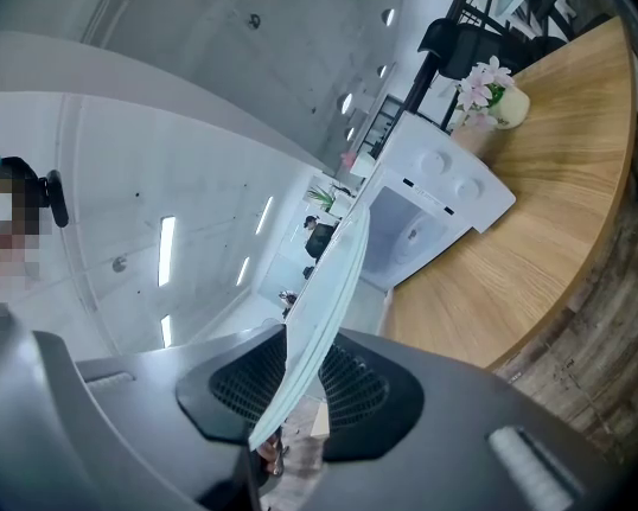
estimated depth of point (x=312, y=75) (cm):
265
point (x=285, y=292) range from camera (cm):
573
z offset point (x=262, y=306) from point (x=178, y=301) (cm):
210
farthest of point (x=471, y=181) and point (x=285, y=187):
point (x=285, y=187)
